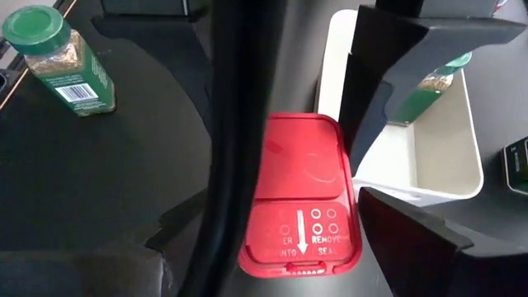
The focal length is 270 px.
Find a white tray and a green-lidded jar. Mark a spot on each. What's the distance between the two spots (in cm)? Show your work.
White tray: at (421, 165), depth ≈ 29.0 cm
Green-lidded jar: at (63, 63), depth ≈ 23.3 cm
Offset across the image ≈ 36.1 cm
Depth offset = 29.0 - 23.3 = 5.7 cm
Total distance = √(offset across the image² + depth offset²) = √(36.1² + 5.7²) = 36.5 cm
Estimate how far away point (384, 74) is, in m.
0.09
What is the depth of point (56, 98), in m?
0.30
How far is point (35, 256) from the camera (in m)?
0.04
